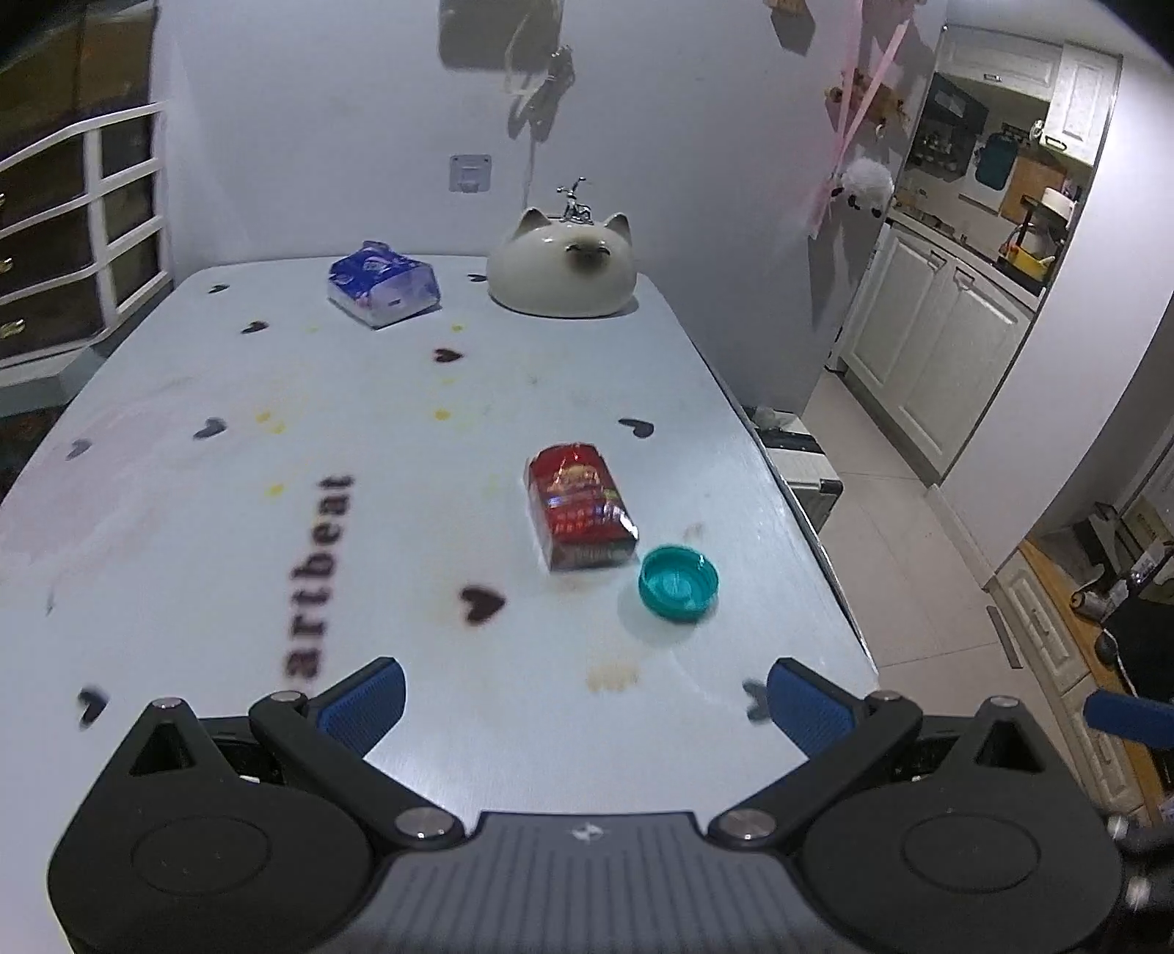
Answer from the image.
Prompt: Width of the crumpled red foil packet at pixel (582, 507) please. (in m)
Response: 0.059 m

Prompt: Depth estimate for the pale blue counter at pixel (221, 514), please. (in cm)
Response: 31.9 cm

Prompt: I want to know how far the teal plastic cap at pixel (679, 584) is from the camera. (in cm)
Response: 33.9 cm

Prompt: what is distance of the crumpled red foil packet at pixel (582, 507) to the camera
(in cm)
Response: 34.5 cm

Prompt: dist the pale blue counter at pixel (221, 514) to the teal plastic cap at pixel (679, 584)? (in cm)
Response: 31.5 cm

